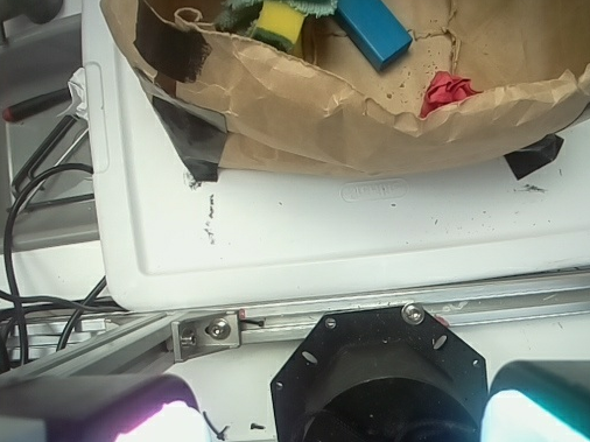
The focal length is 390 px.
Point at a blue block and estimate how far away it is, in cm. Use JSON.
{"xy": [365, 18], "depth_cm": 26.6}
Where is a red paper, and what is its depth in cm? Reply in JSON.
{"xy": [448, 88], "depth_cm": 24.4}
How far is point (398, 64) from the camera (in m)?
0.28
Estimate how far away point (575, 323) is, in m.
0.29
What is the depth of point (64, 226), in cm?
35.4
